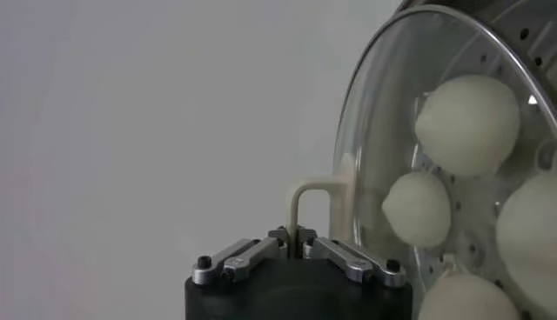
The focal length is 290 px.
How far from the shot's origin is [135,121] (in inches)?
19.75

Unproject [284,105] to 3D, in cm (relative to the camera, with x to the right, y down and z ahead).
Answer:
(0.7, -9.6, 49.9)

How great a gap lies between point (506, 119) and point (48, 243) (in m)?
0.679

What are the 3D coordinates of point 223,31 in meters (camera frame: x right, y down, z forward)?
(-0.097, -0.222, 0.489)

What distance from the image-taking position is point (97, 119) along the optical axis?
0.496 m

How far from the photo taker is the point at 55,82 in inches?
19.19

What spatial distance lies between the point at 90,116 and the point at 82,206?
16.1 centimetres

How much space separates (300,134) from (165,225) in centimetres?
29.4

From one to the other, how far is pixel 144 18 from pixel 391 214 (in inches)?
19.38

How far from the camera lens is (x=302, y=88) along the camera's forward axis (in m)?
0.496

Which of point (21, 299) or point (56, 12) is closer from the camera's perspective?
point (56, 12)

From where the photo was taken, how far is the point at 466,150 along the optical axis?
0.646 ft

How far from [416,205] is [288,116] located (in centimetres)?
28.7

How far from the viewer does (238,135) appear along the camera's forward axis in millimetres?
505

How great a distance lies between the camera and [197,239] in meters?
0.519

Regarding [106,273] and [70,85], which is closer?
[70,85]

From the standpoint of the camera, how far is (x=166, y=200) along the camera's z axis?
1.687 feet

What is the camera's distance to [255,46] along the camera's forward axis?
49.1 centimetres

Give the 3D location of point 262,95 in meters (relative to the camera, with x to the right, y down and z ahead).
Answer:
(-0.030, -0.114, 0.499)

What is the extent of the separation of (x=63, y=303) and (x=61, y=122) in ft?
1.094
